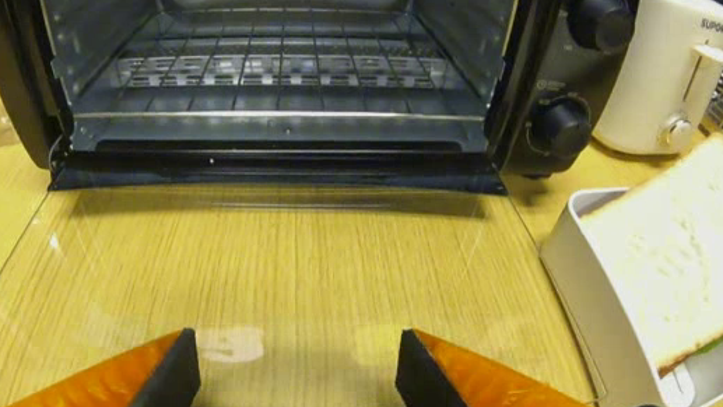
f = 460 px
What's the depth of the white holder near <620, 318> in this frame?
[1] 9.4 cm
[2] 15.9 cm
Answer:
[2]
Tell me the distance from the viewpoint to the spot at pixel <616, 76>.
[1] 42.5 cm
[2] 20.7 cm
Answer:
[2]
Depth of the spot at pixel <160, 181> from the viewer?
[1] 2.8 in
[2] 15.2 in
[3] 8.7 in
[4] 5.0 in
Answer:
[3]
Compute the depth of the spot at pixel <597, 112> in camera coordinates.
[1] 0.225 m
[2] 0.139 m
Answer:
[1]
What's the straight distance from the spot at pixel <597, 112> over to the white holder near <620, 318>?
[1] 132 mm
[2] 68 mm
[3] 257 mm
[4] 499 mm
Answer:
[1]
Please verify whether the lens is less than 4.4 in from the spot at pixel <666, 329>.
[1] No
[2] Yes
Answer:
[1]
